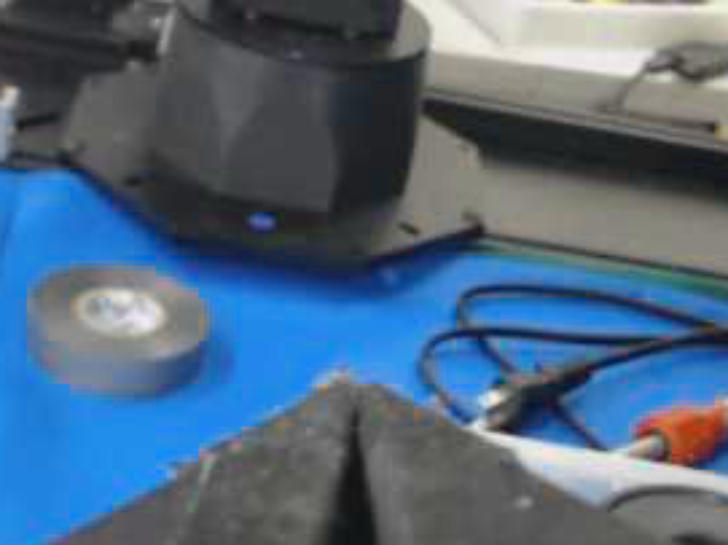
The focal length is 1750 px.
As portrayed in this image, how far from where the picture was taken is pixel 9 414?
0.62m

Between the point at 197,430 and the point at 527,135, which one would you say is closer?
the point at 197,430

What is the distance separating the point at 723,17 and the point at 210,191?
0.50 meters

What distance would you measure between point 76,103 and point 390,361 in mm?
235

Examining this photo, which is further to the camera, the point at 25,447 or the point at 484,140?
the point at 484,140

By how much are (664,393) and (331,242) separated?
0.503 feet

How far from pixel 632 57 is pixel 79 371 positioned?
56.7 cm

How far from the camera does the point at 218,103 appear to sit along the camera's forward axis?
74.4 cm

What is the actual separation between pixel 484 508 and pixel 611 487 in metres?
0.41

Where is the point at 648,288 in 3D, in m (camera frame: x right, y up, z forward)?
(0.128, -0.007, 0.784)

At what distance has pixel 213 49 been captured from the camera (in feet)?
2.42

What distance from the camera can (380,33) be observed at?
743 mm

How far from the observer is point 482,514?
116 millimetres

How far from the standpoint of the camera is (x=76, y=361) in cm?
64.1

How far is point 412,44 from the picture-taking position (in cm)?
75.7

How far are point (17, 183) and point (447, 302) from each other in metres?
0.20

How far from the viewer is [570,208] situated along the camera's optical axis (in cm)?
84.7

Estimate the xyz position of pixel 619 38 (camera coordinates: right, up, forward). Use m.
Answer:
(0.160, 0.147, 1.107)

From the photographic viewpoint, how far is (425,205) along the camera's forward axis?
78.9 cm

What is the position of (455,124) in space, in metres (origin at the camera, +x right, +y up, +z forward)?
(0.047, 0.076, 0.907)
